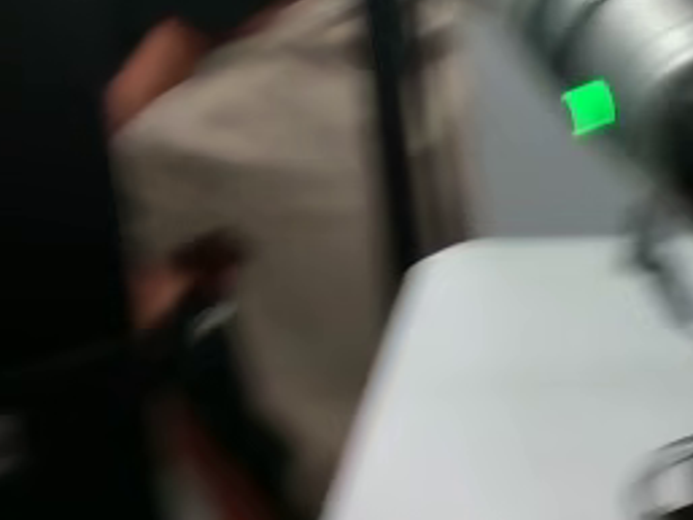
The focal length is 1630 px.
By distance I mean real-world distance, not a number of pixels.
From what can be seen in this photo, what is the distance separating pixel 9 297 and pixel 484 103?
0.296 metres

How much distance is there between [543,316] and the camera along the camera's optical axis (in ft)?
2.274

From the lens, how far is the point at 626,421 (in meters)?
0.601

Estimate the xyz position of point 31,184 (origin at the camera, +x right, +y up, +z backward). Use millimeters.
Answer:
(-128, 32, -693)

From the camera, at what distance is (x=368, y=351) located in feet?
5.045

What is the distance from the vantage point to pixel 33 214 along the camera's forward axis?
0.697 meters

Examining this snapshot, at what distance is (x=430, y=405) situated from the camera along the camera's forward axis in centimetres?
63.0

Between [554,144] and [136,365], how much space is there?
27.9 centimetres

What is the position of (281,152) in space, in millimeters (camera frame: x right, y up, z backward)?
(-58, 96, -1474)

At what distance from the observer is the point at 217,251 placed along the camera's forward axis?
1587mm

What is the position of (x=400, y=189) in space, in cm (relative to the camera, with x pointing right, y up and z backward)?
(4.0, 5.2, -123.7)

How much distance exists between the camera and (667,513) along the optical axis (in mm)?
475

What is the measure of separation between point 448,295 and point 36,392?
0.584 feet

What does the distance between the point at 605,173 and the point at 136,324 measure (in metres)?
0.291

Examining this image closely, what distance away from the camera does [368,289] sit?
150.5 cm

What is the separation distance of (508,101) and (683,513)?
44.2 cm

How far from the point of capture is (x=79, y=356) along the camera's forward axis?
711 mm

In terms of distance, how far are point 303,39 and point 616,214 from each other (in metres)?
0.630
